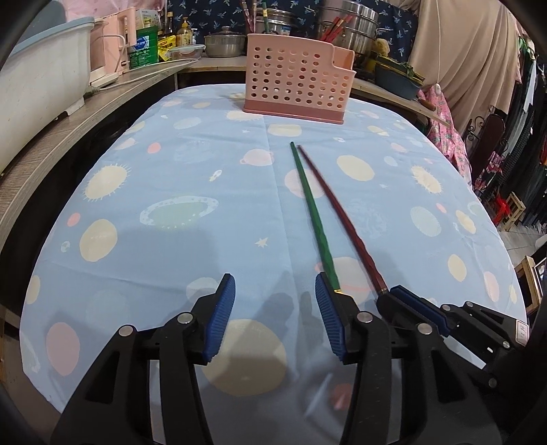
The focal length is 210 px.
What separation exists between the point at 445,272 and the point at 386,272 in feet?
0.28

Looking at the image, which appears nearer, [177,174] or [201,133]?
[177,174]

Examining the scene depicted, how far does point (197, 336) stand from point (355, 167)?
0.829 ft

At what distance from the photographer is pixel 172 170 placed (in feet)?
0.69

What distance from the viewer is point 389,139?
336mm

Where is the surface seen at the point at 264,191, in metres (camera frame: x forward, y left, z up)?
(0.203, 0.010, 0.030)

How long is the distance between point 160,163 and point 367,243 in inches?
9.53

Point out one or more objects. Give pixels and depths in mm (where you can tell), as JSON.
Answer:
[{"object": "holder", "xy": [297, 77], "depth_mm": 280}, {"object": "white tub", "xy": [37, 79]}, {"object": "red chopstick", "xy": [338, 212], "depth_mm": 194}, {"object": "green chopstick", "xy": [311, 208], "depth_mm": 192}, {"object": "wooden counter", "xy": [77, 124]}]

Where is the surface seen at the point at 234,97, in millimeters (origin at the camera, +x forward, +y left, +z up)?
(383, 84, 263)

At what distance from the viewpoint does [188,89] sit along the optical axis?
1.411 ft

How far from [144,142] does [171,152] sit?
6.5 cm

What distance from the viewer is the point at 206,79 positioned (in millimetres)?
570

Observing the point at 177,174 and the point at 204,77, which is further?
the point at 204,77

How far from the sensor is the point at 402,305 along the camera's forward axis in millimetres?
113

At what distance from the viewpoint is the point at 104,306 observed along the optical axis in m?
0.11

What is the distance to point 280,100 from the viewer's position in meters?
0.31

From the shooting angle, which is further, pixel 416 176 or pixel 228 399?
pixel 416 176

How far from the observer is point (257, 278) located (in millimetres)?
146
